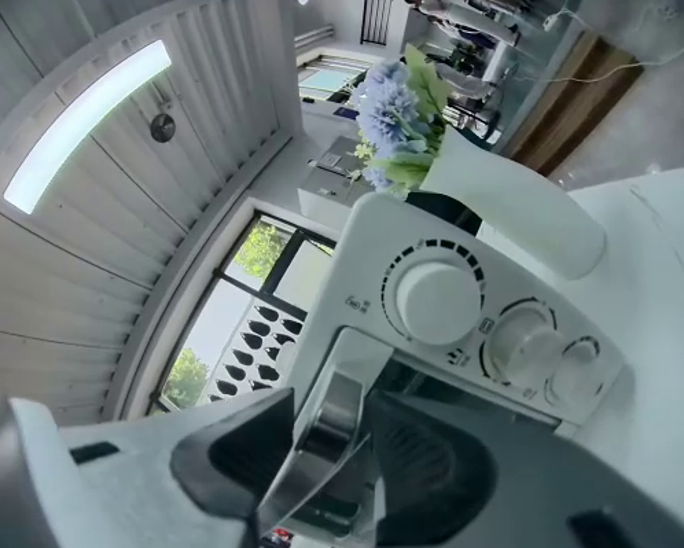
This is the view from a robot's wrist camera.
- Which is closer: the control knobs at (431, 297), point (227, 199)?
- The control knobs at (431, 297) is closer.
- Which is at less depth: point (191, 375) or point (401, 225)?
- Point (401, 225) is nearer the lens.
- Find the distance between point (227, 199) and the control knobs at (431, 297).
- They're about 104.8 inches apart.
